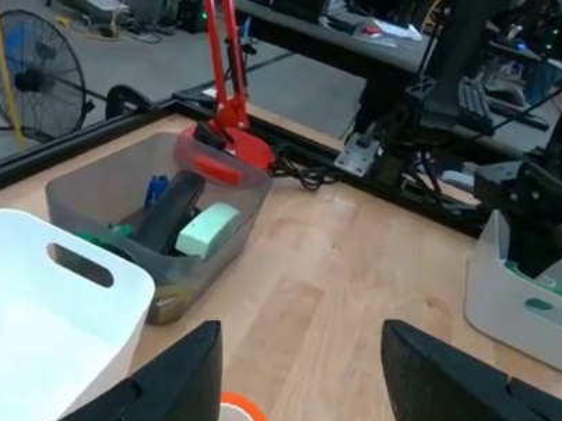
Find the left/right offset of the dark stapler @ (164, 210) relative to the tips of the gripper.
10 cm left
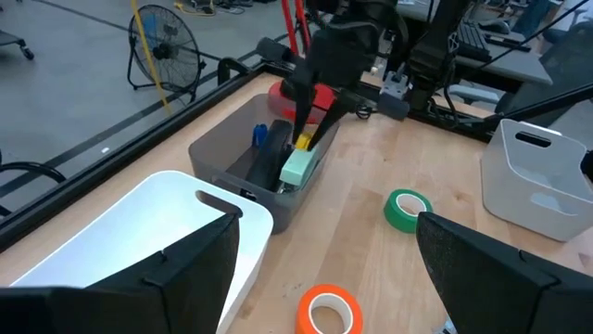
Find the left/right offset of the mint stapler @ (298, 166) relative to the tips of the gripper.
1 cm left
